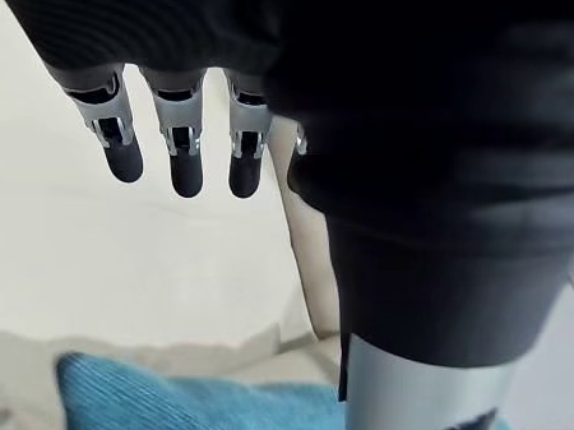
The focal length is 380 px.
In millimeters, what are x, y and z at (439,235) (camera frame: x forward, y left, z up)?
(62, -24, -3)

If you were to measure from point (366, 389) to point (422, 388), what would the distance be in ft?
0.04

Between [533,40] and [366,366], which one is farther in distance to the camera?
[366,366]

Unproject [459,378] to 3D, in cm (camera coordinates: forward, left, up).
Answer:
(7.5, -3.3, -3.2)

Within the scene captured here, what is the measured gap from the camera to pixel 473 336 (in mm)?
70

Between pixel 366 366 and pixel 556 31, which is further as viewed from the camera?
pixel 366 366

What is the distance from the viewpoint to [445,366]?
0.07 m

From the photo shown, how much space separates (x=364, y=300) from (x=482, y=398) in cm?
3.2

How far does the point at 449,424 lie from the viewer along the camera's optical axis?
7.3 cm

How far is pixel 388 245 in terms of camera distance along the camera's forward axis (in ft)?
0.22

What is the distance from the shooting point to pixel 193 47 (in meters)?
0.08

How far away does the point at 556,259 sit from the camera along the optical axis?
65mm

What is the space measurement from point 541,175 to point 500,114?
0.041 feet

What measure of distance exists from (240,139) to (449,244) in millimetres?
110

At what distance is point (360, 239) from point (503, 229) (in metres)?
0.02

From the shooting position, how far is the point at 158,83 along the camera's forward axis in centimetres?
12.3

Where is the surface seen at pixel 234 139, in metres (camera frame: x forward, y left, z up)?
(0.160, 0.022, 0.031)

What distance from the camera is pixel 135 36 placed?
79mm

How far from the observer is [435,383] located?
2.95 inches
